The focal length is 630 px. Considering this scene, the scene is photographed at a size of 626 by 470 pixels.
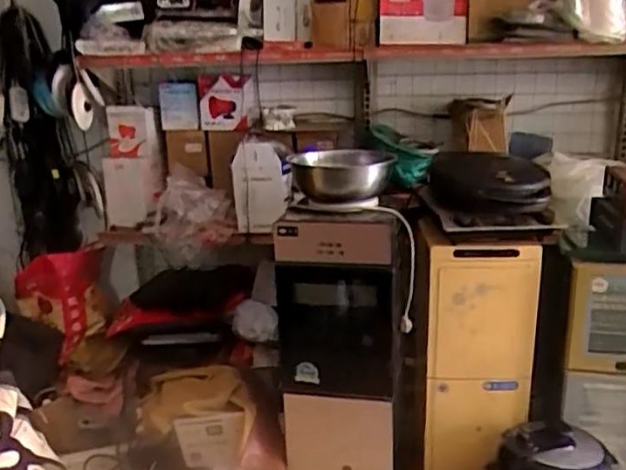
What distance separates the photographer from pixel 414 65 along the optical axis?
5.812 feet

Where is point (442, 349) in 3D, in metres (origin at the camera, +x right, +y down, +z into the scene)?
(0.352, 0.313, 1.702)

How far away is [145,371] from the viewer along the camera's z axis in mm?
2152

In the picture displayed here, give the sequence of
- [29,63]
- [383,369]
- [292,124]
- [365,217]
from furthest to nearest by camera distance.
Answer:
[29,63] > [292,124] > [383,369] > [365,217]

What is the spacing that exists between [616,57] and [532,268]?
591 mm

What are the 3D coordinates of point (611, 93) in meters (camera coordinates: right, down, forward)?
(0.886, -0.420, 1.868)

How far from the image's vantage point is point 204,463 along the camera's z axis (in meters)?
1.785

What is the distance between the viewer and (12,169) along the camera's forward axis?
240.8 centimetres

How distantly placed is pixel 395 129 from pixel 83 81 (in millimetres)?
1011

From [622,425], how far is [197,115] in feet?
5.487

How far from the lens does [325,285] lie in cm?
159.1

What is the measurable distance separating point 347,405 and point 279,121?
0.942 m

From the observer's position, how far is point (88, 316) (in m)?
2.211

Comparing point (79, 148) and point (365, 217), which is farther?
point (79, 148)

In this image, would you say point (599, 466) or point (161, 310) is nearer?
point (599, 466)

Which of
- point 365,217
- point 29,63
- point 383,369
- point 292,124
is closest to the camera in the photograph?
point 365,217

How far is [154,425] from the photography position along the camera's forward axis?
1817 mm

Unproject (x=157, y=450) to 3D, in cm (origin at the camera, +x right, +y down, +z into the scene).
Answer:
(-46.8, 64.9, 190.3)

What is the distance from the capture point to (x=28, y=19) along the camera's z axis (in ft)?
7.510

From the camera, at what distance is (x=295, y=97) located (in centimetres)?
198.5

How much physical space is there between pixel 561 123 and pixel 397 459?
1167 mm

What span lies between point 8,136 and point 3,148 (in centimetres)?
7.2

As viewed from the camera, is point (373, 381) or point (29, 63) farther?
point (29, 63)
